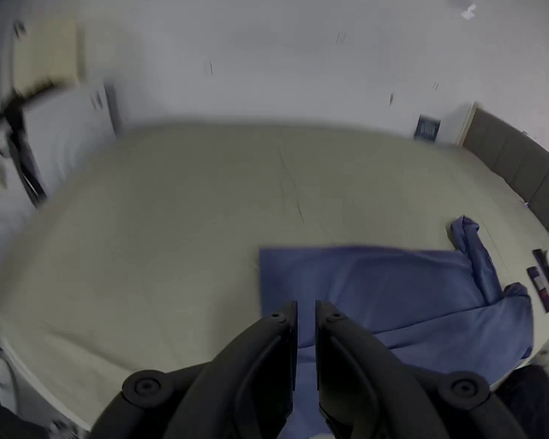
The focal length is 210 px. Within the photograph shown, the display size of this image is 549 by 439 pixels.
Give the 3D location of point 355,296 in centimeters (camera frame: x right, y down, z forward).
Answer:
(12.7, 12.5, 30.8)

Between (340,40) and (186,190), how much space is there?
969mm

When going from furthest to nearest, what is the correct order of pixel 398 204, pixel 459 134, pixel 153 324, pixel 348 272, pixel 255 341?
pixel 459 134
pixel 398 204
pixel 348 272
pixel 153 324
pixel 255 341

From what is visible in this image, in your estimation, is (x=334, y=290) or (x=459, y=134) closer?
(x=334, y=290)

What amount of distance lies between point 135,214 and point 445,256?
718 mm

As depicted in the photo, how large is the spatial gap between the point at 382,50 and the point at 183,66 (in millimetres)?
1026

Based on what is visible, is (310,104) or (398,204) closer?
(398,204)

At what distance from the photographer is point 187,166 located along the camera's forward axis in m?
0.61

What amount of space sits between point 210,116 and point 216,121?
47mm

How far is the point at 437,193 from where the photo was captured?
52.3 centimetres

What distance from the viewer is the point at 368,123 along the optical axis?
1.02 meters

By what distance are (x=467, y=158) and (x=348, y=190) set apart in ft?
2.92

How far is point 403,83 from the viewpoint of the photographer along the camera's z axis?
0.84 meters

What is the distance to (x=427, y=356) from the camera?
217 millimetres

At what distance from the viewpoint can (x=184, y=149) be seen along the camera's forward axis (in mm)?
697

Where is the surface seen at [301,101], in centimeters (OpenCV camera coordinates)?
(12.2, -61.0, 97.4)

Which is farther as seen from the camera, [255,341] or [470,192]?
[470,192]

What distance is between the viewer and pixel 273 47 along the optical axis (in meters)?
0.79

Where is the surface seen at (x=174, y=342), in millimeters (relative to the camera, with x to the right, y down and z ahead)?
(-150, 175, 255)

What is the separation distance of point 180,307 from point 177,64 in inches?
44.70

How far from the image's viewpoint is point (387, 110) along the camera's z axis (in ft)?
3.15

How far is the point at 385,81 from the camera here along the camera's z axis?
847 mm

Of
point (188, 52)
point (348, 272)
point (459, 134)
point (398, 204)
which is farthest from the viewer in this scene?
point (459, 134)
